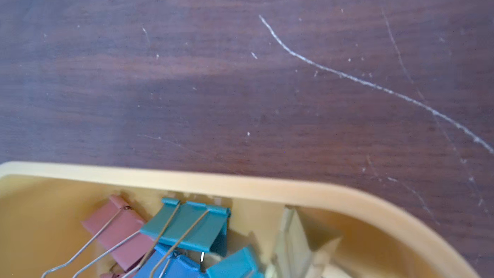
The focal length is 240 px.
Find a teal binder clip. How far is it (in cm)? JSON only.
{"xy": [206, 237], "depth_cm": 13.6}
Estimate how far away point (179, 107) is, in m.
0.163
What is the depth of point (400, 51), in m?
0.117
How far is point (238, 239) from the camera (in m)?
0.146
